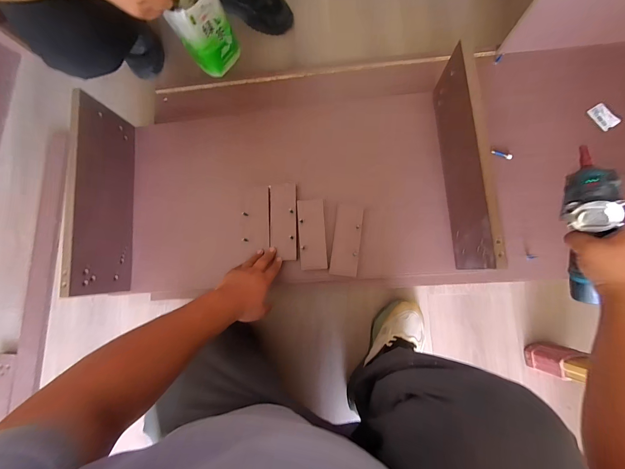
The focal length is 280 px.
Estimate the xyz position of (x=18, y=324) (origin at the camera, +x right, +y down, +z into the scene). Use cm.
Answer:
(-88.1, 27.1, 84.6)

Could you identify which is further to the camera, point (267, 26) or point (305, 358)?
point (267, 26)

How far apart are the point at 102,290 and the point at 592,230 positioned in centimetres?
90.0

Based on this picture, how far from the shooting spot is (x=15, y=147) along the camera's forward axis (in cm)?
95.5

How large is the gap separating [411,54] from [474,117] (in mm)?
417

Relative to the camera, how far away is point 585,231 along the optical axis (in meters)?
0.411

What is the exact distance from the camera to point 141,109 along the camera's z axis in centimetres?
92.7

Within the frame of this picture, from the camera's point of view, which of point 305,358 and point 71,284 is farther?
point 305,358

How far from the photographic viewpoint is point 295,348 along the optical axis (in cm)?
73.4

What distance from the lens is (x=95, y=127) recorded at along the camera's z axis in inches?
25.48

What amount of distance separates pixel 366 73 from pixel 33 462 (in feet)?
2.940

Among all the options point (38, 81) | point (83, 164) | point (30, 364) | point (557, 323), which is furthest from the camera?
point (38, 81)

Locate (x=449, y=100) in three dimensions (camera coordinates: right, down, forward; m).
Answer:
(0.299, -0.292, 0.614)

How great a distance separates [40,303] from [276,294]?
0.713 m

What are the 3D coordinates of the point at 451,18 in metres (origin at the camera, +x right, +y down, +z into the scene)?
(0.417, -0.649, 0.848)

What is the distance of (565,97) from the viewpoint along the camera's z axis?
710mm

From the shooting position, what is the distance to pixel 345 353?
0.726m

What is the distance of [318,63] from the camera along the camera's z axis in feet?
2.754

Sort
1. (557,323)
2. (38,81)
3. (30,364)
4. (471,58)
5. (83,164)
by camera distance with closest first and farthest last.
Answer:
(471,58) → (83,164) → (557,323) → (30,364) → (38,81)

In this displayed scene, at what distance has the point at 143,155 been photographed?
2.521 feet

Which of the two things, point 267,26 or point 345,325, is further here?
point 267,26

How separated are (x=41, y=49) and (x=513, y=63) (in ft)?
3.526

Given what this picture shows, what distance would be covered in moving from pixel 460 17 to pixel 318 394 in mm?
1141
